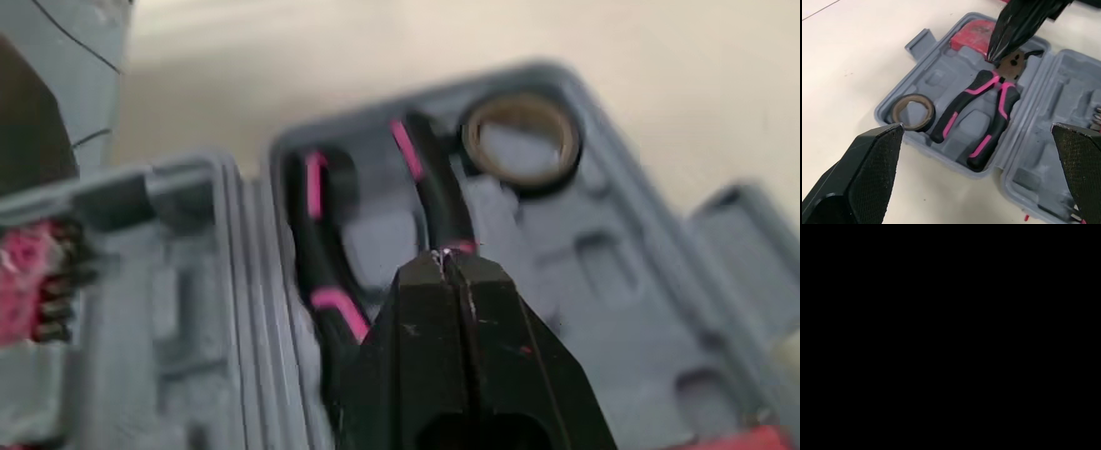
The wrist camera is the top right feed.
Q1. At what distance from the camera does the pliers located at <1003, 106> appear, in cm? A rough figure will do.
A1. 21 cm.

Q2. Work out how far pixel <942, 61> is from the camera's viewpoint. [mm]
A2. 255 mm.

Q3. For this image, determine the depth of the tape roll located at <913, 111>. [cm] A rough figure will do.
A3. 22 cm.

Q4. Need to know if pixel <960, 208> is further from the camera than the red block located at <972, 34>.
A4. No.

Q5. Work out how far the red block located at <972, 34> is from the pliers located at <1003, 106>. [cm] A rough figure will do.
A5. 11 cm.

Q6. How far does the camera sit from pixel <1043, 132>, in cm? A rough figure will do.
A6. 21 cm.

